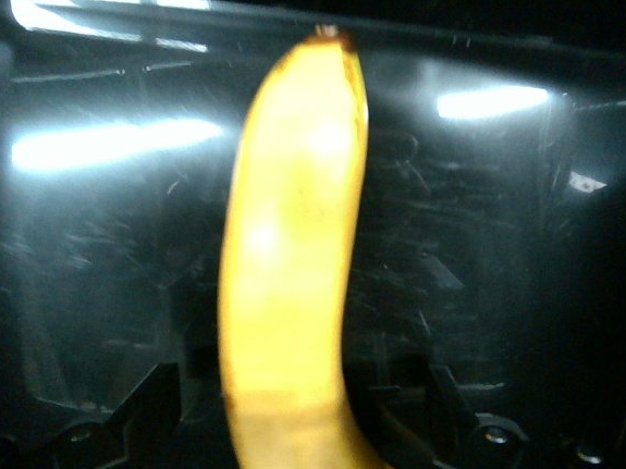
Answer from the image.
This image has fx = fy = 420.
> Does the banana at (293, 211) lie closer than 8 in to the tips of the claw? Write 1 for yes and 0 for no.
1
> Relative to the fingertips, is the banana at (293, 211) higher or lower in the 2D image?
higher
